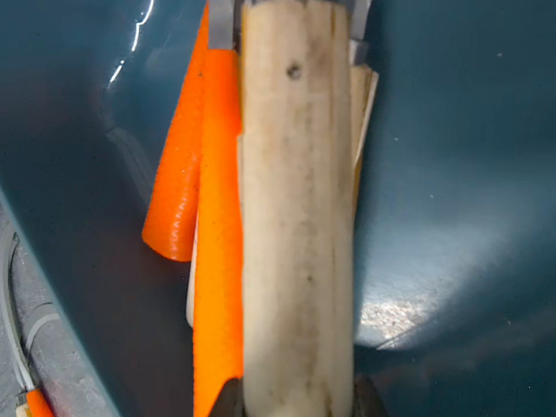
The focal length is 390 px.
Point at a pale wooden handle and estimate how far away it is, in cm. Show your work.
Location: (298, 130)
Endpoints: (243, 239), (351, 239)
Apparent span = 351 − 243 = 108 px
Real span ≈ 2.0 cm
Distance from the camera = focal length × real span ÷ apparent span = 390 × 2.0 ÷ 108 = 7.2 cm
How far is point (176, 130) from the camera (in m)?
0.190
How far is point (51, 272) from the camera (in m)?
0.178
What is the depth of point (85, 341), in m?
0.173
